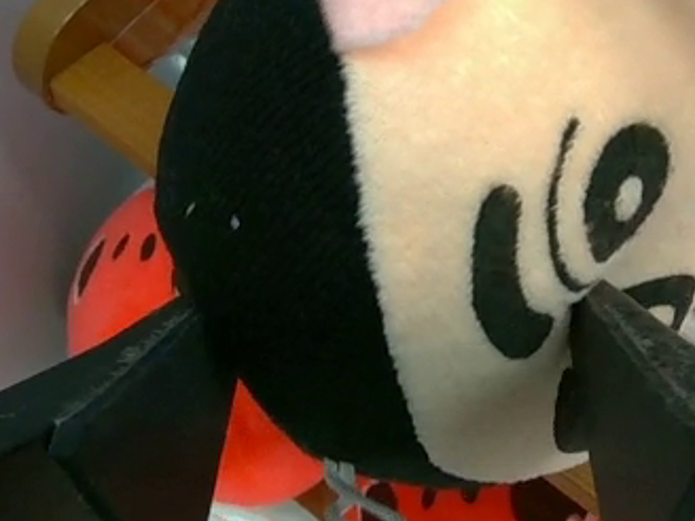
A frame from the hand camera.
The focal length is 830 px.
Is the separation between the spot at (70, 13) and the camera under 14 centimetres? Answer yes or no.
no
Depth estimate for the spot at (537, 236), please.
about 11.3 centimetres
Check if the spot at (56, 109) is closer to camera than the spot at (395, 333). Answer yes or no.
no
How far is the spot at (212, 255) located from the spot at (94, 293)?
about 14.6 centimetres
